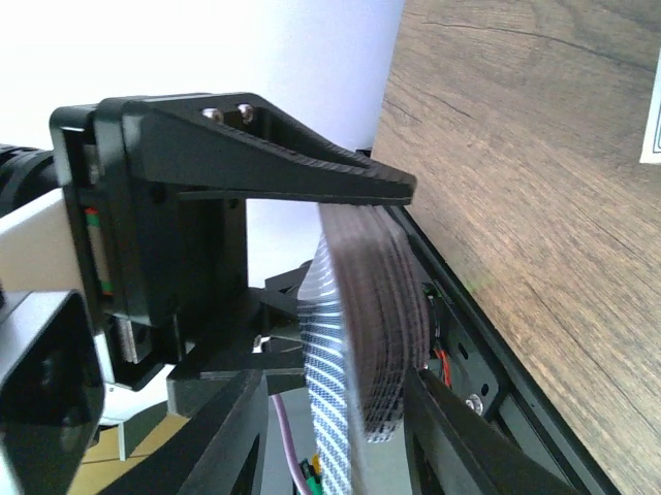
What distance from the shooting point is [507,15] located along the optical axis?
28.0cm

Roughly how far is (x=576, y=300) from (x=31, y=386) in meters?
0.251

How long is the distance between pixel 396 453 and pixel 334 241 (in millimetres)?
449

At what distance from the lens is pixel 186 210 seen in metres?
0.133

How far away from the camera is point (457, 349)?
0.329m

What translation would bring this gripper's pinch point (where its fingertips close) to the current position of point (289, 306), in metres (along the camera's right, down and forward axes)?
(-0.018, -0.009, 0.079)

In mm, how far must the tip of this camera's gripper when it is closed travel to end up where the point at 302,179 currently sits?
56

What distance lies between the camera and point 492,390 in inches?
11.27

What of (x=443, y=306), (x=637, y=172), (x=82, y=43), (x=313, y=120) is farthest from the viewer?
(x=313, y=120)

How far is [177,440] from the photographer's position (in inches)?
2.37

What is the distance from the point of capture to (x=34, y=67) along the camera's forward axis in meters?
0.443

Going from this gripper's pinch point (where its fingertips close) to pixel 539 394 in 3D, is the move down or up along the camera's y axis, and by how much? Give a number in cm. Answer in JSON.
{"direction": "down", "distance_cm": 6.1}

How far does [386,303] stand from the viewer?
3.61 inches

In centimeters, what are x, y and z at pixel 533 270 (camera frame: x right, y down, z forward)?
(13.3, 1.5, 26.1)

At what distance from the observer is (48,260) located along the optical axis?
11.3 centimetres

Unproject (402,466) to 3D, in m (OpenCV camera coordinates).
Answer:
(0.082, 0.243, 0.443)

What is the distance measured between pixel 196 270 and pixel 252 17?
421mm

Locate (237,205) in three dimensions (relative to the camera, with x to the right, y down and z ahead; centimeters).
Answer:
(-3.8, -1.7, 16.5)

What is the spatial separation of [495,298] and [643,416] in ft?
0.383

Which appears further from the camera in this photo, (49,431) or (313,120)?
(313,120)

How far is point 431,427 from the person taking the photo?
0.070 m

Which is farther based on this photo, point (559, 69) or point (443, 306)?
point (443, 306)

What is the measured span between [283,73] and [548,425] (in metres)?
0.463

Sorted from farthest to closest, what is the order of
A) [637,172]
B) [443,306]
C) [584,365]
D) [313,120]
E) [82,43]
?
[313,120] → [82,43] → [443,306] → [584,365] → [637,172]

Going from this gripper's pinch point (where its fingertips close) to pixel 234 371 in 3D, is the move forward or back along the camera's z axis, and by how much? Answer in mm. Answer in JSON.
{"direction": "forward", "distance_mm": 43}

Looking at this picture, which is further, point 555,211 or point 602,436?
point 555,211

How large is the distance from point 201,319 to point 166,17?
425mm
